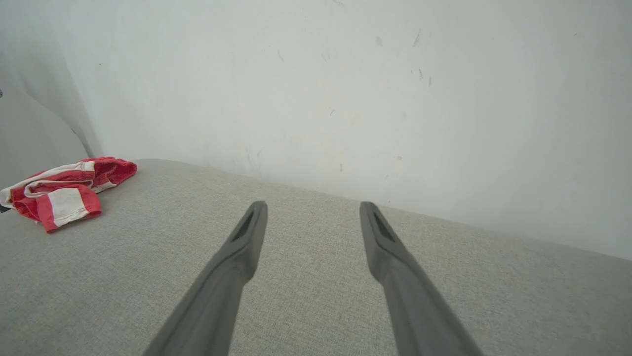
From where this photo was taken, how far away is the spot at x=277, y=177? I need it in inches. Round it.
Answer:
~26 inches
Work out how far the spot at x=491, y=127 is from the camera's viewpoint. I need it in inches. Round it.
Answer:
~16 inches
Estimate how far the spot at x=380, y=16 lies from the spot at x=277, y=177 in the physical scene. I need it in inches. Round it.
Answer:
~17 inches
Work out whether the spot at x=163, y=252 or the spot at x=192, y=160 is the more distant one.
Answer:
the spot at x=192, y=160
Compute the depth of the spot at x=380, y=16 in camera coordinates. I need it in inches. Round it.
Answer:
~16 inches
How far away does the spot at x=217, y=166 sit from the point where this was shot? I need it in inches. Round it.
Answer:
~29 inches
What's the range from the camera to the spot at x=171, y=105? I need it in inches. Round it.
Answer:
~27 inches
